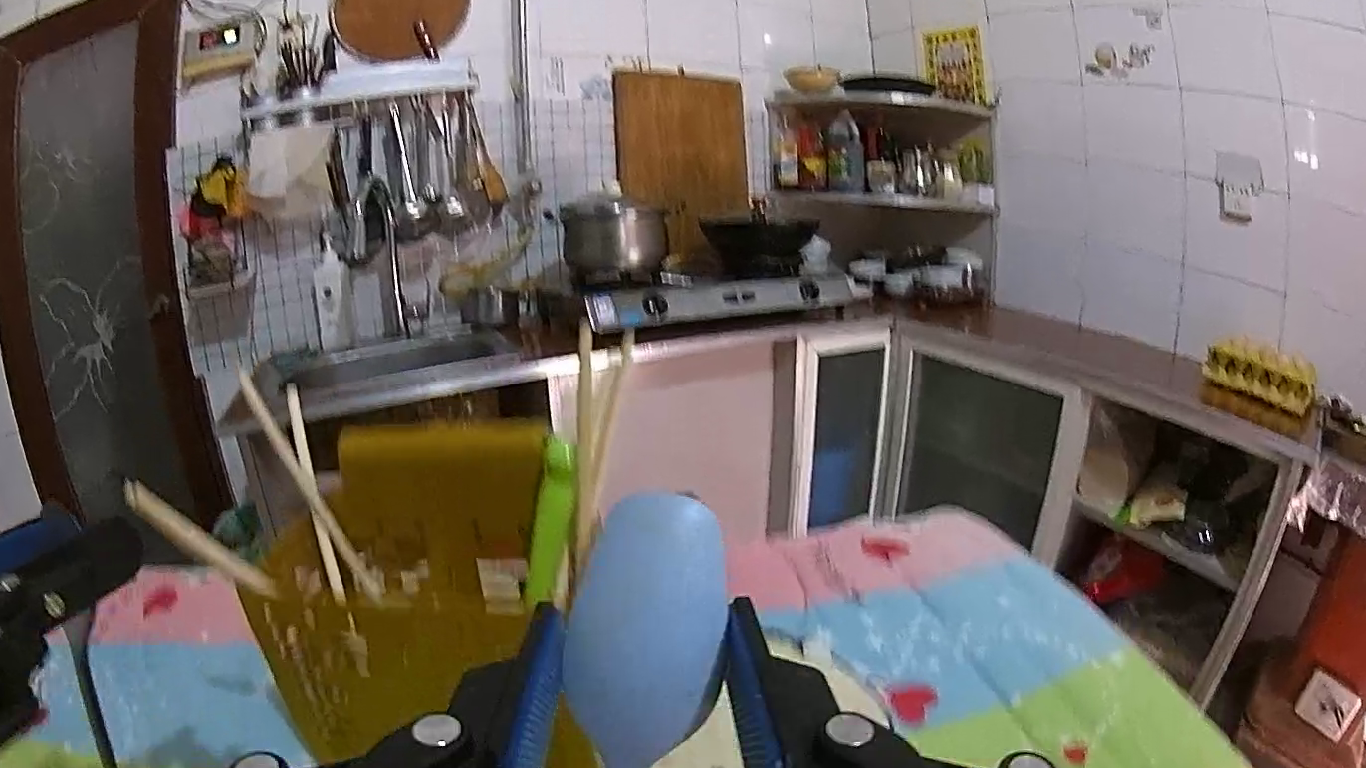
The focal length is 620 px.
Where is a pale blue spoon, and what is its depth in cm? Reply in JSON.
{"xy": [645, 626], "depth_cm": 10.8}
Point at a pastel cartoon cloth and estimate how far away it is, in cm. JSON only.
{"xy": [927, 621], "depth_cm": 35.3}
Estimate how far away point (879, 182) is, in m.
1.670
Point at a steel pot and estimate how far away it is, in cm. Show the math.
Pixel: (612, 234)
Edge pixels: (564, 233), (665, 231)
Apparent size = sqrt((665 - 564)^2 + (233 - 231)^2) = 101 px
Physical size: about 22.6 cm
Distance = focal length * physical size / apparent size = 620 * 22.6 / 101 = 138.7 cm
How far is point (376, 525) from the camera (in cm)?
28.3
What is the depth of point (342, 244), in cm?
132.7
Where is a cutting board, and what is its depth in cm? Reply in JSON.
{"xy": [678, 127], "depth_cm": 161.0}
